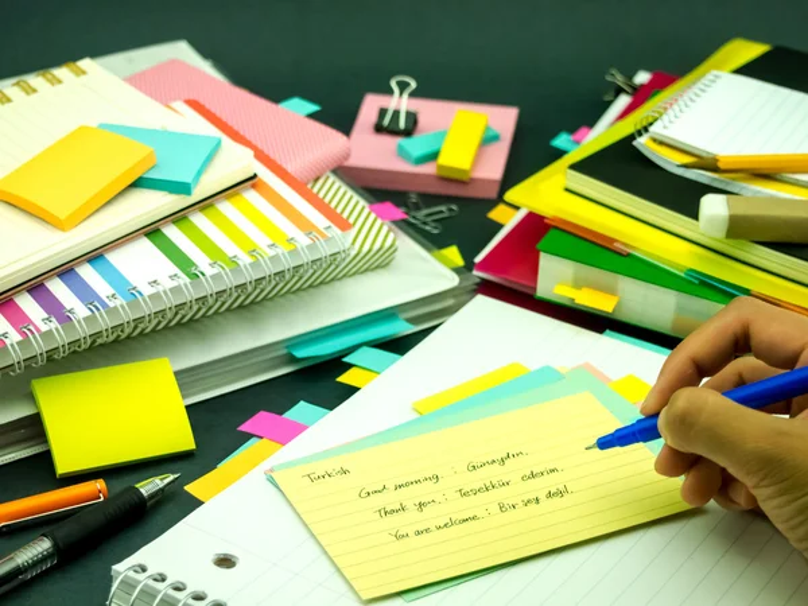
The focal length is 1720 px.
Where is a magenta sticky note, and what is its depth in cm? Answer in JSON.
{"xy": [274, 427], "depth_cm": 61.5}
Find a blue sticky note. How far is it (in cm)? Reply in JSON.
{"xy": [349, 335], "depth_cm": 65.4}
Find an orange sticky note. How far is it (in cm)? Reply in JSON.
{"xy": [232, 470], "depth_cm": 59.5}
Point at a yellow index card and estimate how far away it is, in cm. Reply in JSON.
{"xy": [478, 494], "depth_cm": 55.9}
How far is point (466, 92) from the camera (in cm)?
83.7
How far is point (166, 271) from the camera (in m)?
0.62
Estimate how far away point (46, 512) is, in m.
0.58
